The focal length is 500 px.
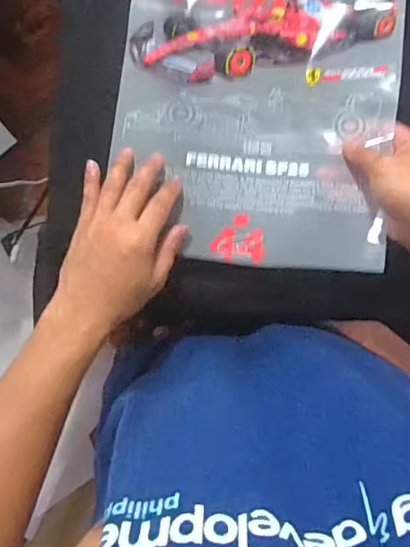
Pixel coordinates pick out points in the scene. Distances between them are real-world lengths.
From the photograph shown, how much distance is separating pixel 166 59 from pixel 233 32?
0.08m

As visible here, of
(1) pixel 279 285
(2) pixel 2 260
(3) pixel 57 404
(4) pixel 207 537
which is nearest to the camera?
(4) pixel 207 537

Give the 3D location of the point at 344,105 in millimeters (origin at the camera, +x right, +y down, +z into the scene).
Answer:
(143, -173, 483)

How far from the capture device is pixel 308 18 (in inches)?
19.67

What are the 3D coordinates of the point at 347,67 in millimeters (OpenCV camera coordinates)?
(150, -216, 487)

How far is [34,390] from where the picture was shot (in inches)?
16.89

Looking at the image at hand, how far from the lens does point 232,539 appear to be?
9.88 inches

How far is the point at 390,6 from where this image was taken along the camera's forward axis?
472mm

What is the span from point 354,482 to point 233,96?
37.4cm

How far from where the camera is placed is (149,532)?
0.26 m

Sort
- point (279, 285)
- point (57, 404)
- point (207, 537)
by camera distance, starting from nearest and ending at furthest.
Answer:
point (207, 537), point (57, 404), point (279, 285)

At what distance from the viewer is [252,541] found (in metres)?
0.25

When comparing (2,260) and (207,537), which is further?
(2,260)

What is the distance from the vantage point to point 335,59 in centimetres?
49.4

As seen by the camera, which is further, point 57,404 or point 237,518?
point 57,404

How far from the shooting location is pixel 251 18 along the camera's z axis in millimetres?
500

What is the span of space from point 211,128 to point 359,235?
0.19 meters

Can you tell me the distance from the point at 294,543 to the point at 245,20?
1.521ft

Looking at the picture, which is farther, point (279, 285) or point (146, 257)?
point (279, 285)

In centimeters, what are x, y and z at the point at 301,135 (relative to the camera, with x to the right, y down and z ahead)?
(10.0, -14.5, 49.8)

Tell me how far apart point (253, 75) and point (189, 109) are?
78mm

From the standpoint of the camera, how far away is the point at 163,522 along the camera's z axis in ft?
0.86

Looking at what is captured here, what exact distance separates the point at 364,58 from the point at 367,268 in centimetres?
21.5
